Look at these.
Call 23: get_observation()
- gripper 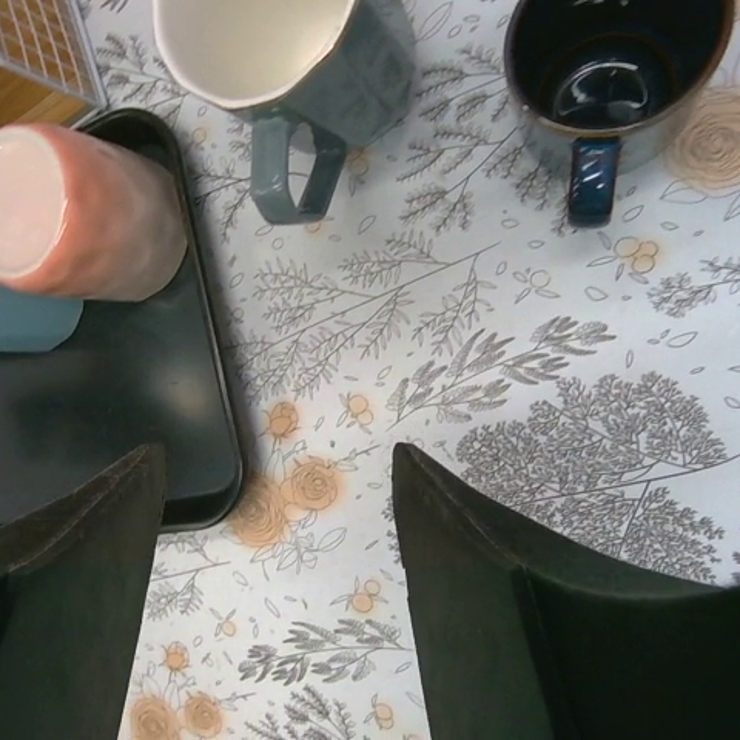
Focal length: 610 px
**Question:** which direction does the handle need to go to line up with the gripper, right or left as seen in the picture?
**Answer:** Left.

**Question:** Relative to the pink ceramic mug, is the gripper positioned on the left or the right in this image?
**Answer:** Right.

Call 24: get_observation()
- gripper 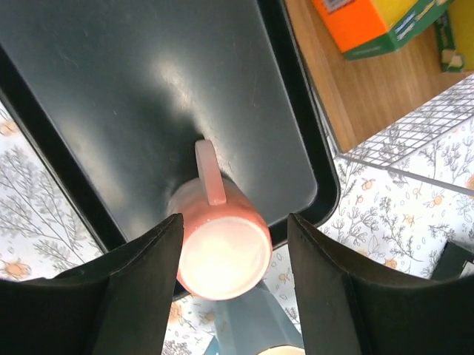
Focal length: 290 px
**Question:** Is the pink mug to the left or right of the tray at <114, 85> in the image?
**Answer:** Right.

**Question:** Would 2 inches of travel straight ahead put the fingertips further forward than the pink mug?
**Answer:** Yes.

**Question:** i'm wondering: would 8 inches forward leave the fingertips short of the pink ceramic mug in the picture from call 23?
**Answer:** No.

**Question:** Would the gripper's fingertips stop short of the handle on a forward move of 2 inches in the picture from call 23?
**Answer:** Yes.

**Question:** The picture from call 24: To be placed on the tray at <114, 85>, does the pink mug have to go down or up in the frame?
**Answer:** Up.

